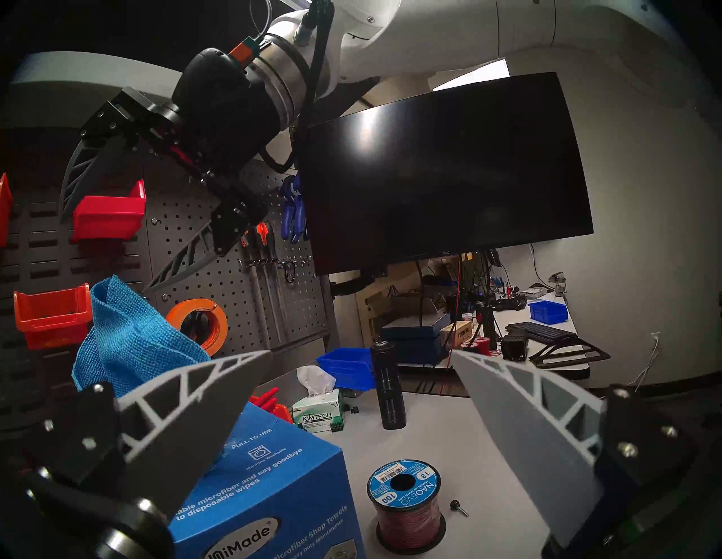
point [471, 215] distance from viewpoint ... 55.0 cm.
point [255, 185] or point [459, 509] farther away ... Point [255, 185].
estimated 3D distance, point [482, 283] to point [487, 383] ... 195.5 cm.
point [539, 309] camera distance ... 124.1 cm.
